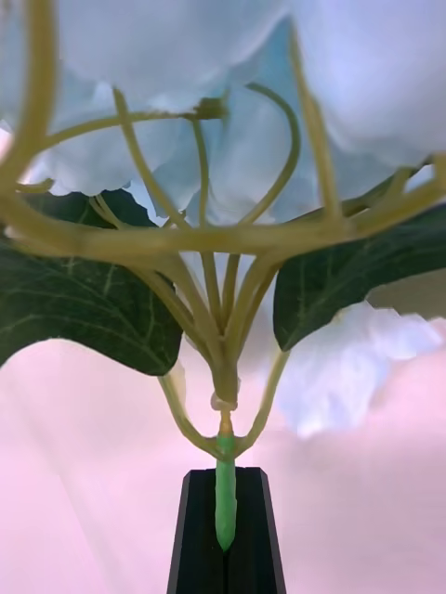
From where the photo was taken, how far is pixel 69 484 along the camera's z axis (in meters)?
0.186

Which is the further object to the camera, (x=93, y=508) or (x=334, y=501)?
(x=93, y=508)

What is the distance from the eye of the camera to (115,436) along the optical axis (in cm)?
17.9

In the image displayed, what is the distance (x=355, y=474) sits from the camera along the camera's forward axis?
15.8cm

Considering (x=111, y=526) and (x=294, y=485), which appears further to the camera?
(x=111, y=526)

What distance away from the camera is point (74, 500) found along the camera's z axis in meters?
0.187

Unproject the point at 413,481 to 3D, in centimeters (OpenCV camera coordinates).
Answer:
(8.2, 7.8, 15.3)

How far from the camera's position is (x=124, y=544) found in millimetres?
186

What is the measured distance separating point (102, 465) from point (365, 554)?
129 millimetres

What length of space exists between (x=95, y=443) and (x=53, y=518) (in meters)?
0.051

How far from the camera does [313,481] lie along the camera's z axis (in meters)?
0.162

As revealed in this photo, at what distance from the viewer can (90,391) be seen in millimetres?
179

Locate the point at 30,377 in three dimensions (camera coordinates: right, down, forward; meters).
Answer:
(-0.095, 0.040, 0.183)

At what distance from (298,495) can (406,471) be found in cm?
4.7

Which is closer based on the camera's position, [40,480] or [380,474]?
[380,474]

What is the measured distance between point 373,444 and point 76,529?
155 millimetres

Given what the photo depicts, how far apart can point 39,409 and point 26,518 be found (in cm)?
6.2

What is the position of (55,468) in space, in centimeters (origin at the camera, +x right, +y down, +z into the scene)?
(-8.4, 8.8, 18.7)

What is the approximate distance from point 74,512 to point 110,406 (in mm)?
64

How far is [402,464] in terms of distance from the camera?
0.154m

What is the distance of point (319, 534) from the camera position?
0.534 feet
